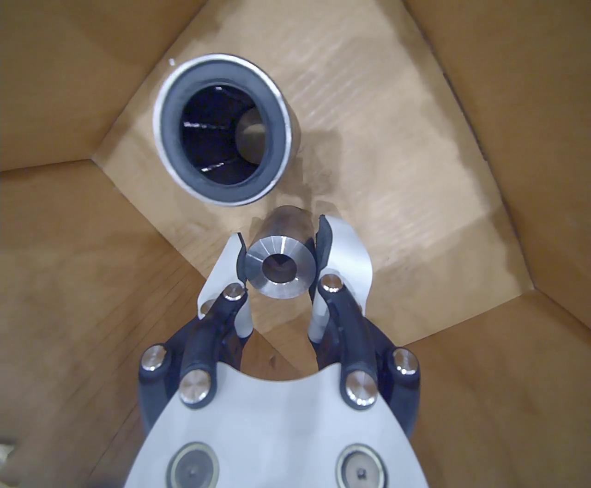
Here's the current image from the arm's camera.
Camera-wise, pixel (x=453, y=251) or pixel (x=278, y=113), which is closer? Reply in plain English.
Pixel (x=453, y=251) and pixel (x=278, y=113) differ in depth, and the closer of them is pixel (x=278, y=113).
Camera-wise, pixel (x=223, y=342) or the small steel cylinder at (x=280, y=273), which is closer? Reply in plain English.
Pixel (x=223, y=342) and the small steel cylinder at (x=280, y=273) differ in depth, and the closer of them is pixel (x=223, y=342).
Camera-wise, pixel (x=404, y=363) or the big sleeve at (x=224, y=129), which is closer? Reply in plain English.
Pixel (x=404, y=363) and the big sleeve at (x=224, y=129) differ in depth, and the closer of them is pixel (x=404, y=363).
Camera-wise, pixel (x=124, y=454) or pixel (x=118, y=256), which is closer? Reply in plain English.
Pixel (x=124, y=454) and pixel (x=118, y=256) differ in depth, and the closer of them is pixel (x=124, y=454).
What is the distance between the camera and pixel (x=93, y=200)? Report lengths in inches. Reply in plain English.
From the lens, pixel (x=93, y=200) is about 5.7 inches away.
